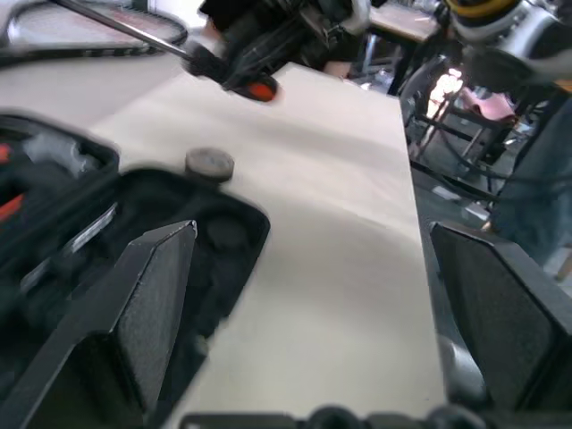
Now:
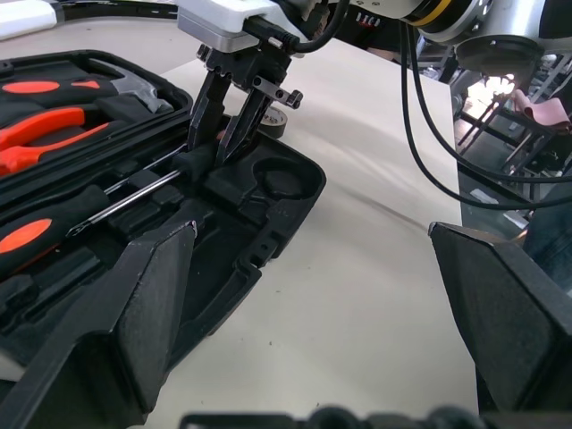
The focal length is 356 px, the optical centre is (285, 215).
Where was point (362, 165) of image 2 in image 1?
[309, 194]
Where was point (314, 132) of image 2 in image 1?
[256, 165]
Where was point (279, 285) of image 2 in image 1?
[232, 353]
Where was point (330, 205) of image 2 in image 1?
[279, 245]
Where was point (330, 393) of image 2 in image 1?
out of view
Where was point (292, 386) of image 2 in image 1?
out of view
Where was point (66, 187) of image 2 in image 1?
out of view
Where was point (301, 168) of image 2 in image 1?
[244, 213]
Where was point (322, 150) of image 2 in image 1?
[266, 184]
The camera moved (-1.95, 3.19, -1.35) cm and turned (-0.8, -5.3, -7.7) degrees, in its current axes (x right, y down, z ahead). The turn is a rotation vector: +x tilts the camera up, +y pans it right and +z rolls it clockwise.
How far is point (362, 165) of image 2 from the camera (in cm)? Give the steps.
Match in image 1: (309, 194)
Lens distortion: small
With the camera's turn undone = (309, 194) rotated by (0.8, 5.3, 7.7) degrees = (345, 194)
Disparity in y = 194 - 165 = 29 px
Pixels from centre = 194 - 215 = -21 px
Depth = (focal length * move down - pixels from centre * move ahead) / disparity = (356 * 3.19 - (-21) * (-1.35)) / 29 = (1135.64 - 28.35) / 29 = 1107.29 / 29 = 38.2 cm
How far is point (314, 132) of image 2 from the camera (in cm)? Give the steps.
Match in image 1: (256, 165)
Lens distortion: small
With the camera's turn undone = (256, 165) rotated by (0.8, 5.3, 7.7) degrees = (296, 159)
Disparity in y = 159 - 132 = 27 px
Pixels from centre = 159 - 215 = -56 px
Depth = (focal length * move down - pixels from centre * move ahead) / disparity = (356 * 3.19 - (-56) * (-1.35)) / 27 = (1135.64 - 75.6) / 27 = 1060.04 / 27 = 39.3 cm
